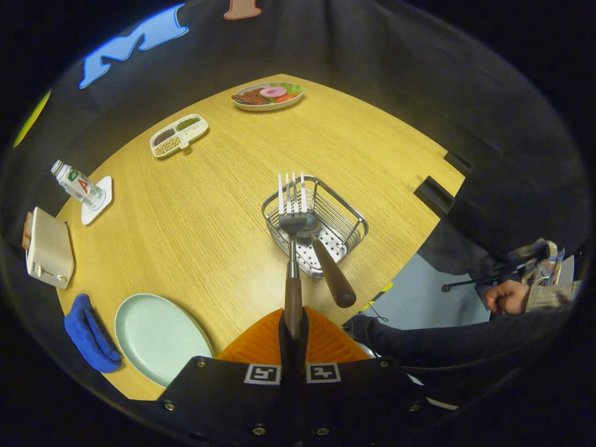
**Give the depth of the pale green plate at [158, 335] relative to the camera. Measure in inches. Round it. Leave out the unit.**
8

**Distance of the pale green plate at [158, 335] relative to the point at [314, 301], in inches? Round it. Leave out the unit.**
9

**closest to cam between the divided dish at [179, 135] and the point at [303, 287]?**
point at [303, 287]

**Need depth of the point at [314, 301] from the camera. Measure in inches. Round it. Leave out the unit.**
9

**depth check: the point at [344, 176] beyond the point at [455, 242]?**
no

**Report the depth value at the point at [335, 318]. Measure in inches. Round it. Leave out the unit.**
8

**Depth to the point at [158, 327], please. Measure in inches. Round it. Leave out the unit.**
8

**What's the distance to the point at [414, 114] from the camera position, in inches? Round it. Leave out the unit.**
16

